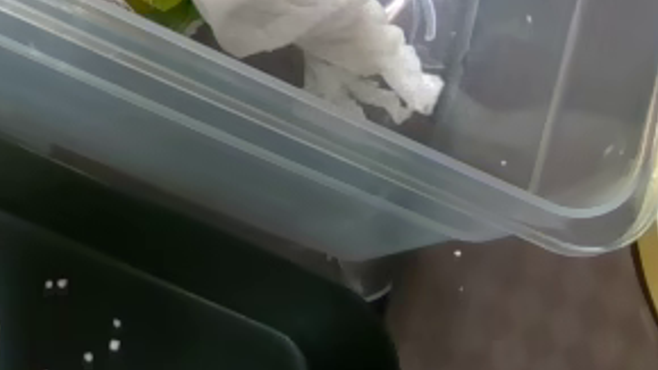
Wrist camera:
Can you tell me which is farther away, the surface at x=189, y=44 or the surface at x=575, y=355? the surface at x=575, y=355
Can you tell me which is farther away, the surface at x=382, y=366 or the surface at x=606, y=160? the surface at x=382, y=366
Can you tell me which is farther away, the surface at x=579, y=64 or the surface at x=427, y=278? the surface at x=427, y=278
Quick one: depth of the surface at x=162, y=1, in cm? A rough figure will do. roughly 21 cm
